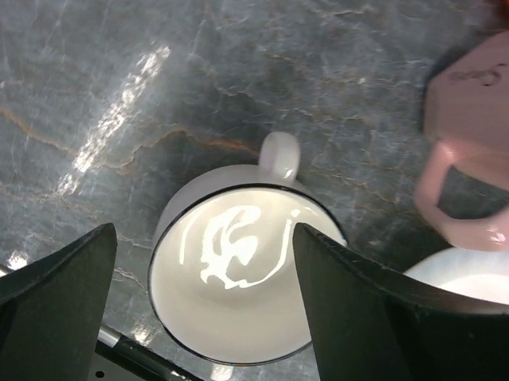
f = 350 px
From the jaws, how far left or right is the white plate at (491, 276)? (Unit: cm) Use a full sentence. -> The left/right gap between the gripper fingers and the white plate measures 17.9 cm right.
How far away from the viewer does the white plate sit? (Unit: cm) Use a full sentence. -> In camera coordinates, the white plate has a depth of 21.3 cm.
